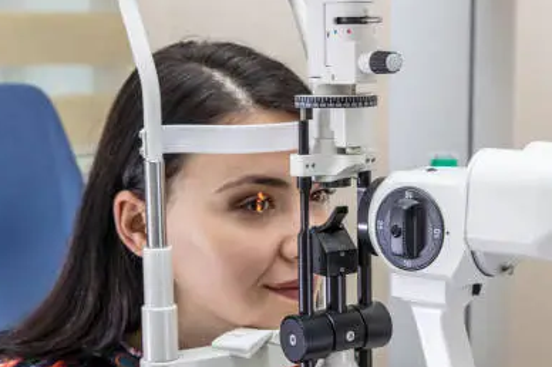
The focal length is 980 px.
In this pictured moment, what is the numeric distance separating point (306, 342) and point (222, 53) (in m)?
0.58

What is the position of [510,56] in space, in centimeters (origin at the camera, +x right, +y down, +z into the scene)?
(43, -23, 180)

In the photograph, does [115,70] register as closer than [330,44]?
No

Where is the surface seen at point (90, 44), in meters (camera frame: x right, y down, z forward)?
(-0.38, -0.29, 2.04)

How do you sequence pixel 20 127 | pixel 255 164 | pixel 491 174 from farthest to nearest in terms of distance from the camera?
pixel 20 127
pixel 255 164
pixel 491 174

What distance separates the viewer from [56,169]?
5.45ft

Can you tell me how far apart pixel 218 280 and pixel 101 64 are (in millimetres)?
1064

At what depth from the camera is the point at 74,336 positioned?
1237mm

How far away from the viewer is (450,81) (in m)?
1.69

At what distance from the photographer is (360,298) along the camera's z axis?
82cm

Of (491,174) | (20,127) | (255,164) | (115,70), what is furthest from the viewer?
(115,70)

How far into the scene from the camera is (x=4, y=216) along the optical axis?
62.5 inches

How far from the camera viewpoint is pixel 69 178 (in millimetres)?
1667

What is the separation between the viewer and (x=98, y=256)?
1.25 meters

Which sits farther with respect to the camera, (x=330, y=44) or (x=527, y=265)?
(x=527, y=265)

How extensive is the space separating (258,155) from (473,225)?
0.44 metres

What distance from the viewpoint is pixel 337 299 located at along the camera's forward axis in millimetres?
801

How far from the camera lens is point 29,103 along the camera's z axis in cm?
168

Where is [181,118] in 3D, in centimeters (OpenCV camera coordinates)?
(-11, -8, 117)

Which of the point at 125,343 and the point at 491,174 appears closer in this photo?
the point at 491,174

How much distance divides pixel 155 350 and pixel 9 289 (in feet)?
2.57

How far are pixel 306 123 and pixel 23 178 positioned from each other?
0.92 metres

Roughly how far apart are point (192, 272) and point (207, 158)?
0.13 meters
